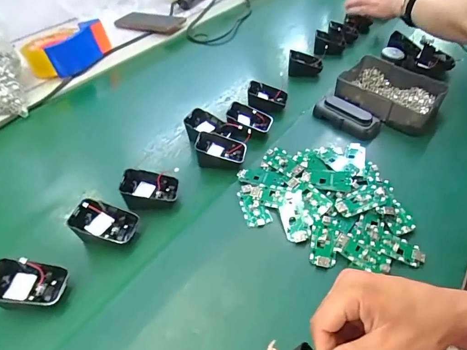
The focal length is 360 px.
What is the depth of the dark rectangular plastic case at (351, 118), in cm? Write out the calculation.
Opposite edges: (316, 103), (378, 134)
True size ≈ 11.1 cm
Size in pixels = sqrt((378 - 316)^2 + (134 - 103)^2) = 69 px
Depth = focal length * true size / size in pixels = 360 * 11.1 / 69 = 57.9 cm
